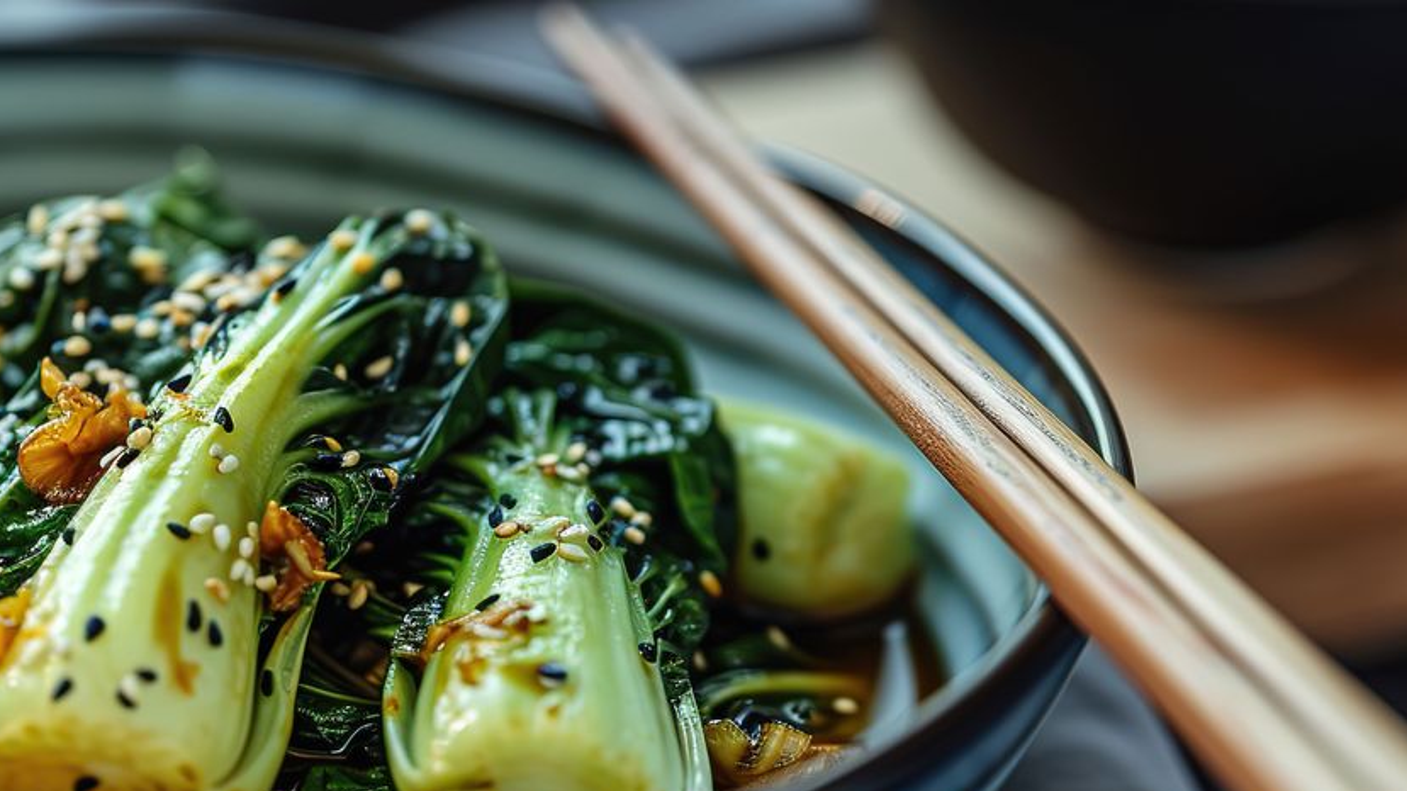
**Question:** checking depth order, the caramelized onion piece at x=73, y=438 or the wooden chopstick at x=1173, y=564 nearer the camera?
**Answer:** wooden chopstick

